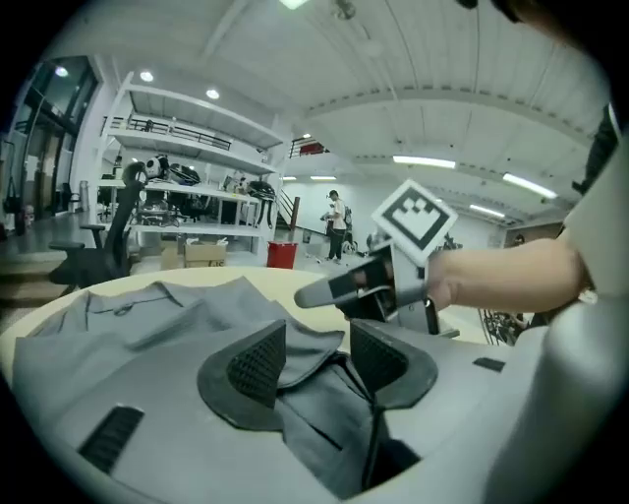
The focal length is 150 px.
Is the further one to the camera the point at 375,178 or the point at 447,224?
the point at 375,178

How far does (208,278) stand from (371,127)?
3304mm

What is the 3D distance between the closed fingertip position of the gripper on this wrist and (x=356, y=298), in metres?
0.050

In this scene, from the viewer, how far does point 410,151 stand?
2.586m

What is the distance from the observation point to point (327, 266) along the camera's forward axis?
3005 mm

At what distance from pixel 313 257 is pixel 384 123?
3.018m

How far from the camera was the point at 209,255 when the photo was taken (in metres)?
1.277

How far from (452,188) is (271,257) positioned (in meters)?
5.441

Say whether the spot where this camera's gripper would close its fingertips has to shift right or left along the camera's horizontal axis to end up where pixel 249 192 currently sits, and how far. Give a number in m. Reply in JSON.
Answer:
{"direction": "left", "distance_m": 0.838}

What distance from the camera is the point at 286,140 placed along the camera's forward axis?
1.646 m

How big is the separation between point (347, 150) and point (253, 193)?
3.074 meters

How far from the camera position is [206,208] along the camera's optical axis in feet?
7.896

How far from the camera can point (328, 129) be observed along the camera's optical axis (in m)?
2.653

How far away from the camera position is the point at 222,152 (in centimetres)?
115.2

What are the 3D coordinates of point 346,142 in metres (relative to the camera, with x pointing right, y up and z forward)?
(0.652, 2.547, 3.042)

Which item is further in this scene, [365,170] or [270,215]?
[365,170]

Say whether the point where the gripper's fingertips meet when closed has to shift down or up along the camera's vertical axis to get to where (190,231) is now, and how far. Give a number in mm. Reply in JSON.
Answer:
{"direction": "up", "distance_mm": 226}

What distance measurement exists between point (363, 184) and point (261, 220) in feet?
13.942

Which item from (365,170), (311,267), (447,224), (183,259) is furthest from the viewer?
(365,170)

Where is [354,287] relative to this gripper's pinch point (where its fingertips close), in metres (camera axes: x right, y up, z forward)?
(0.029, 0.014, 0.039)

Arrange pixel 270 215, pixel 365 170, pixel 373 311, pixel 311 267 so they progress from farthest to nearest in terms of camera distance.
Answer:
1. pixel 365 170
2. pixel 311 267
3. pixel 270 215
4. pixel 373 311

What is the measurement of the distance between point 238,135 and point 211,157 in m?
0.567

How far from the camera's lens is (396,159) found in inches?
99.24

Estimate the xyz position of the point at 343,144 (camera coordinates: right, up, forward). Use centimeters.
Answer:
(60.3, 258.6, 317.0)

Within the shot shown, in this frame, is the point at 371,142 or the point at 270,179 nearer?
the point at 270,179

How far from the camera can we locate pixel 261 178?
81.41 inches

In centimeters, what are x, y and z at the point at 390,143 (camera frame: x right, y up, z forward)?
(151.8, 225.6, 257.0)
